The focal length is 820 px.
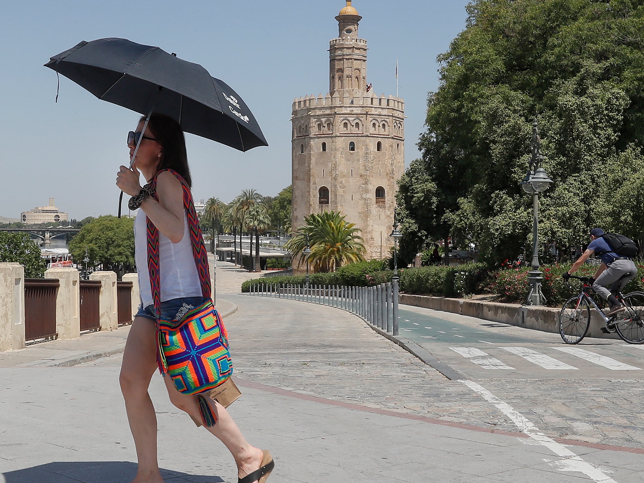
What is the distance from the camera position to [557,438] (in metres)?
5.83

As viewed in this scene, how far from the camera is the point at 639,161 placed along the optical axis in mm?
27709

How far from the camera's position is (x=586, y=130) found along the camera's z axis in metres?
27.2

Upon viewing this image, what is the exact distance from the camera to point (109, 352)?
12375 millimetres

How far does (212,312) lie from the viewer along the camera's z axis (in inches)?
158

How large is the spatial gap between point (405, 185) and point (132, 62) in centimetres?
4820

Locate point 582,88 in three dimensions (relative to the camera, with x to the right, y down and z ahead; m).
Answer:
(9.22, -5.43, 29.00)

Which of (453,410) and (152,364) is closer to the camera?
(152,364)

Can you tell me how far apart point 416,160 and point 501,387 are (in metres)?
44.2

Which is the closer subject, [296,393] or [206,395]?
[206,395]

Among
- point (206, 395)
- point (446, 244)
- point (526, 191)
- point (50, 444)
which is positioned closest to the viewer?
point (206, 395)

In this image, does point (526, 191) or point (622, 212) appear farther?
point (622, 212)

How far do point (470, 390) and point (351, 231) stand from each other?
235 feet

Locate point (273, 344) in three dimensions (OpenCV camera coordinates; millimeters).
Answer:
(-864, 1815, 14411)

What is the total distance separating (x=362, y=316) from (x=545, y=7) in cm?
1579

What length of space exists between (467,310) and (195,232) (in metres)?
24.9

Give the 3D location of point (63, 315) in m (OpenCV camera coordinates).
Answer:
(-4.80, 1.39, 15.14)

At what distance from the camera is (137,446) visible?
4.10 meters

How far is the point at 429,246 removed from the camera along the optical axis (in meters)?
53.0

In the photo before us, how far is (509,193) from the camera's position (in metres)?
29.9

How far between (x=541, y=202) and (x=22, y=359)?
19.8m

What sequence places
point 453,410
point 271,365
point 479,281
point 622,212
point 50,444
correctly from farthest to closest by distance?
1. point 479,281
2. point 622,212
3. point 271,365
4. point 453,410
5. point 50,444

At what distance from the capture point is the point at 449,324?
22457 mm
